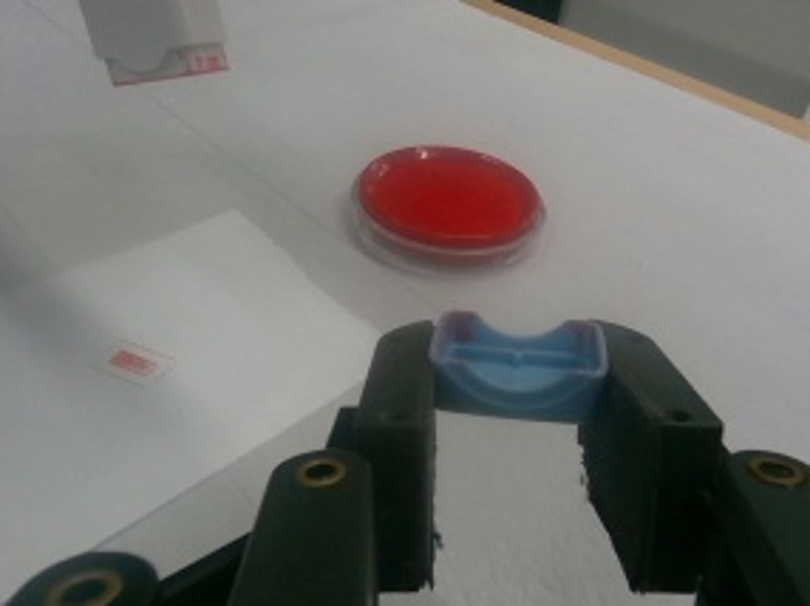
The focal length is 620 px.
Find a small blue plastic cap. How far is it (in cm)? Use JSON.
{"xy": [525, 378], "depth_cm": 8.1}
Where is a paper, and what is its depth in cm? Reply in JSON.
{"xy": [29, 446], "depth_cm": 16.1}
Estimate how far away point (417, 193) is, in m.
0.253
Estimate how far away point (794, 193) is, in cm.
32.0
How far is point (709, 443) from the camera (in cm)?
6.7
